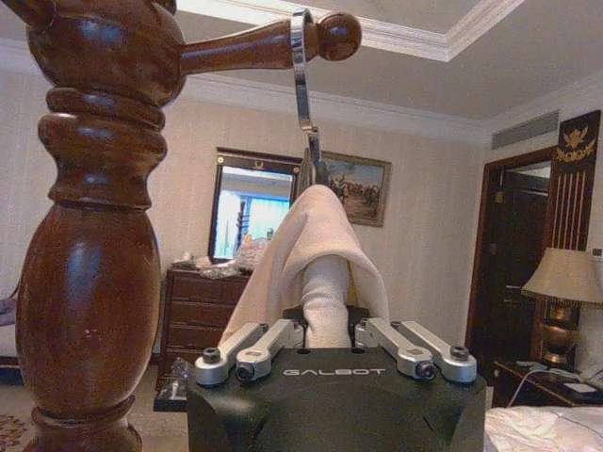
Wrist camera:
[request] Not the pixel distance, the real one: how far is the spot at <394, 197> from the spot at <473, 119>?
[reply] around 1.09 m
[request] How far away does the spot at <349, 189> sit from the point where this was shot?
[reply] around 3.40 m
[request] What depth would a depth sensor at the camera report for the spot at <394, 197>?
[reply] around 3.49 m
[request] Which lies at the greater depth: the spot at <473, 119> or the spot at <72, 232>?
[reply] the spot at <473, 119>
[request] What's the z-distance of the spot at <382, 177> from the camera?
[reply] around 3.46 m
